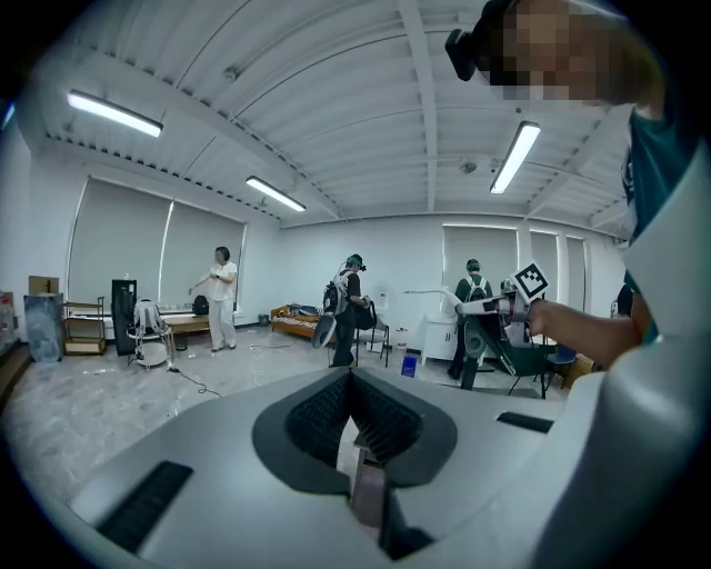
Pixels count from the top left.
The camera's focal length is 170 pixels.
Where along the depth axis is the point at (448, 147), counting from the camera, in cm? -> 161.6 centimeters
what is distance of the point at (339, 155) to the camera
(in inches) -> 79.6 inches
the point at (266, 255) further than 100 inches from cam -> yep
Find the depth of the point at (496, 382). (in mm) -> 1919 millimeters
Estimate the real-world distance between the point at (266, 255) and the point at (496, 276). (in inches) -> 228.6 inches
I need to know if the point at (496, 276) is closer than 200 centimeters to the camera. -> nope
